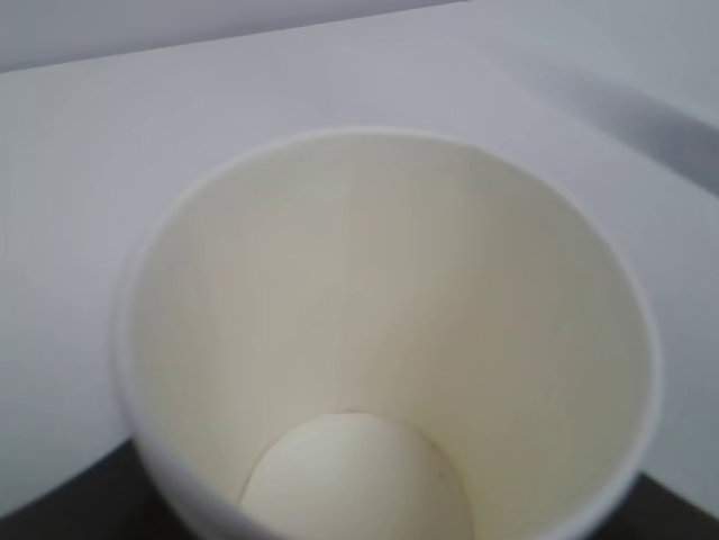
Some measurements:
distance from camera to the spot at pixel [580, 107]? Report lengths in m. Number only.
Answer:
0.312
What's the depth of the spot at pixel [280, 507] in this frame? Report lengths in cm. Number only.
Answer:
13.5
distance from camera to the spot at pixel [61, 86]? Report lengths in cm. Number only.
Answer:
29.6
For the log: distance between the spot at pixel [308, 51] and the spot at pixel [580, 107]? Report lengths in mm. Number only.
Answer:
169
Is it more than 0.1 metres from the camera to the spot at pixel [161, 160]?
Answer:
yes
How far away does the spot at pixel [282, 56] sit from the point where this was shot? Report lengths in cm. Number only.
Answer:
34.4
